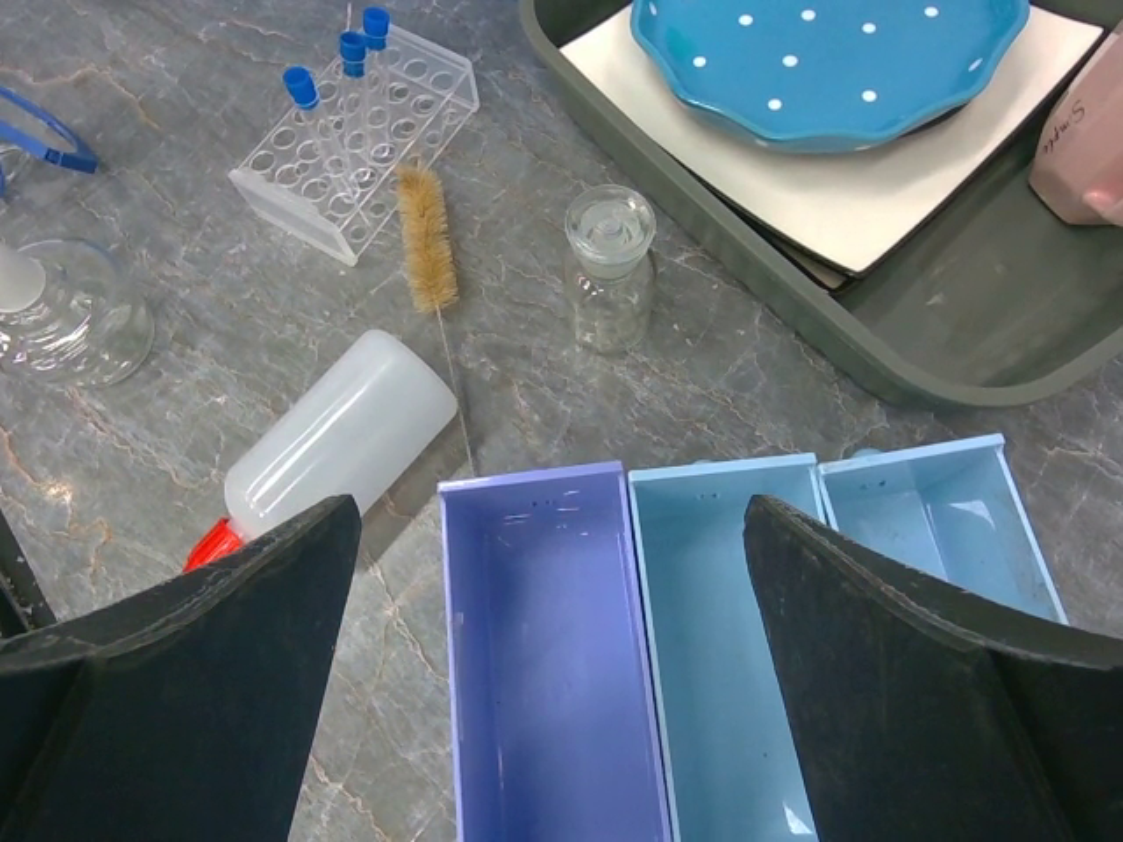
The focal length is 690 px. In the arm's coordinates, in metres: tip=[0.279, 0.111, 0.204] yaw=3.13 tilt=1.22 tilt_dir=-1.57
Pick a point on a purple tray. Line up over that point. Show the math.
Purple tray: pixel (555, 735)
Where the gripper would land: (566, 603)
Error right in the image ~ -0.006 m
Error up in the image ~ -0.057 m
Image right, in the arm's axes = (cos(yaw), sin(yaw)) = (cos(3.13), sin(3.13)) = (-1.000, 0.012)
Image up, in the arm's axes = (-sin(yaw), cos(yaw)) = (-0.012, -1.000)
Move = error right * image right + error up * image up = -0.006 * (-1.000, 0.012) + (-0.057) * (-0.012, -1.000) = (0.007, 0.057) m
New position = tip + move = (0.279, 0.111) + (0.007, 0.057) = (0.286, 0.168) m
Distance to move = sqrt(0.007**2 + 0.057**2) = 0.057 m
Already lined up (within 0.02 m)? 0.057 >= 0.02, so no
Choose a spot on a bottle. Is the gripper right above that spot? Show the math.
Bottle: pixel (76, 328)
Where the gripper would land: (566, 603)
Error right in the image ~ -0.240 m
Error up in the image ~ 0.129 m
Image right, in the arm's axes = (cos(yaw), sin(yaw)) = (cos(3.13), sin(3.13)) = (-1.000, 0.012)
Image up, in the arm's axes = (-sin(yaw), cos(yaw)) = (-0.012, -1.000)
Move = error right * image right + error up * image up = -0.240 * (-1.000, 0.012) + 0.129 * (-0.012, -1.000) = (0.238, -0.132) m
New position = tip + move = (0.279, 0.111) + (0.238, -0.132) = (0.517, -0.021) m
Distance to move = sqrt(0.238**2 + (-0.132)**2) = 0.272 m
Lined up (within 0.02 m)? 0.272 >= 0.02, so no
